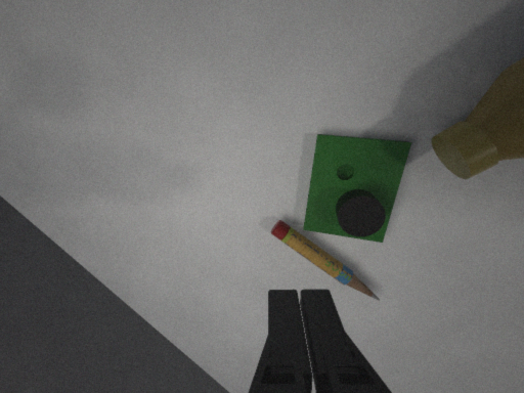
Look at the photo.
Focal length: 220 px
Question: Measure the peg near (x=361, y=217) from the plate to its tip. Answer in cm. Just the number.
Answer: 1.6

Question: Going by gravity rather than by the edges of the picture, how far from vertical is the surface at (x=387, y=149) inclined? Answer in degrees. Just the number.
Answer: 90

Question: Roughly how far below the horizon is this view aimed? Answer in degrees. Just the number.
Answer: 68

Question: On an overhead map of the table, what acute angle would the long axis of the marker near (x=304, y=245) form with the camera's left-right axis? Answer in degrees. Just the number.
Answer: 33

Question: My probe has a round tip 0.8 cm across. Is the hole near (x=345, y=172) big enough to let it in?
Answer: yes

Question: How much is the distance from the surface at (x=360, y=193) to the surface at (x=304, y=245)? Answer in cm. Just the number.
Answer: 6.0

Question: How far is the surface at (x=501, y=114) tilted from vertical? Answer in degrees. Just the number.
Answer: 39

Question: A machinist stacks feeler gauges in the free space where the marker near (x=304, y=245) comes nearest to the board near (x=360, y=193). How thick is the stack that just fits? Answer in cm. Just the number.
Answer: 0.6

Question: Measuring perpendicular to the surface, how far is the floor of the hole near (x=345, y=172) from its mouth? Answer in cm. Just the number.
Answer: 0.7

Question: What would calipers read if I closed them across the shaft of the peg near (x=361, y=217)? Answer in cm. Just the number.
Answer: 3.0

